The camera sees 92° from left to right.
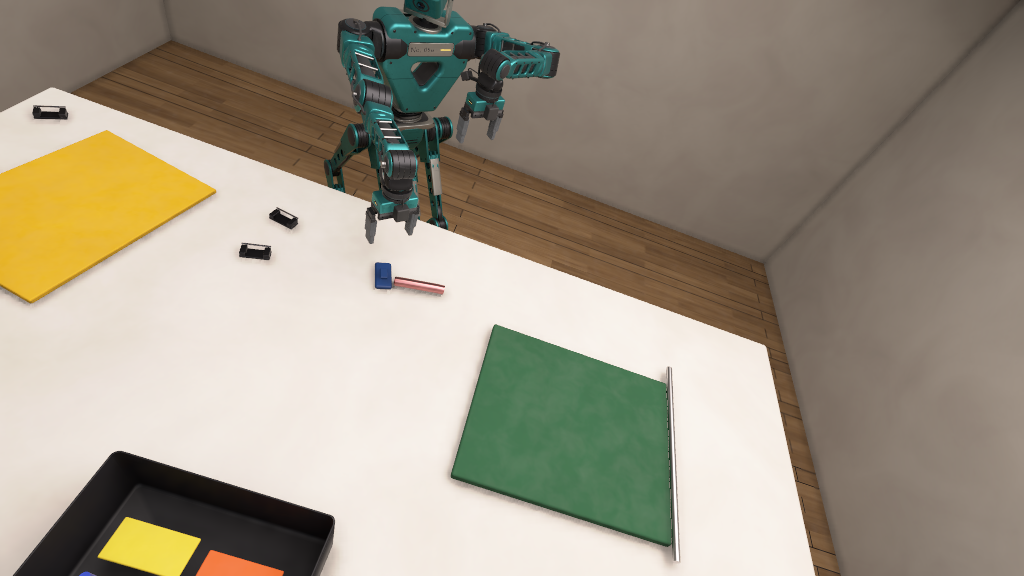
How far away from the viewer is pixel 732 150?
9.144 ft

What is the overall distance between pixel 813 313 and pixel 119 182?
9.837 feet

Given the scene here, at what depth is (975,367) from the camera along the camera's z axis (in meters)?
1.758

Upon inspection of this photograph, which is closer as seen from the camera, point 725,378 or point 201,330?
point 201,330

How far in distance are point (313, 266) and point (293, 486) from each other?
0.561 meters

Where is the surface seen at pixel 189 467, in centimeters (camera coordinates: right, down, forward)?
(-59.3, 33.0, 90.9)

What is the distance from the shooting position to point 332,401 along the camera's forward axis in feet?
3.501

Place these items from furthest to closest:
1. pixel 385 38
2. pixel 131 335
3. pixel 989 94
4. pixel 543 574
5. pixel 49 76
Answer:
pixel 49 76
pixel 989 94
pixel 385 38
pixel 131 335
pixel 543 574

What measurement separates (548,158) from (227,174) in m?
1.996

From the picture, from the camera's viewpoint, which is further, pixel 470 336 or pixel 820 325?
pixel 820 325

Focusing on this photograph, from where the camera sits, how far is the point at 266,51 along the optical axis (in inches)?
114.21

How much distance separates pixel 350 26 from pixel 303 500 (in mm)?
1210

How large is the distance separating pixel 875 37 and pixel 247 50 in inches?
130.36

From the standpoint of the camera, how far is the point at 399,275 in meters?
1.346

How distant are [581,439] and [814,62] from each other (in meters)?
2.315

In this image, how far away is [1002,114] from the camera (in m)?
1.993

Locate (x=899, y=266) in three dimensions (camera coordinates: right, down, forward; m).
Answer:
(1.742, -0.097, 2.224)

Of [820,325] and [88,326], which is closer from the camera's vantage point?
[88,326]

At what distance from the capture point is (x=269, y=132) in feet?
8.825

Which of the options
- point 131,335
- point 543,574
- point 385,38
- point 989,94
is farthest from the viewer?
point 989,94

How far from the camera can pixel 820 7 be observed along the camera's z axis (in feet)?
7.361

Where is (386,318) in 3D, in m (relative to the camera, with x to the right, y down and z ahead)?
(-0.316, 0.077, 1.245)

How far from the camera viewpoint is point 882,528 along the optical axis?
188.3 centimetres
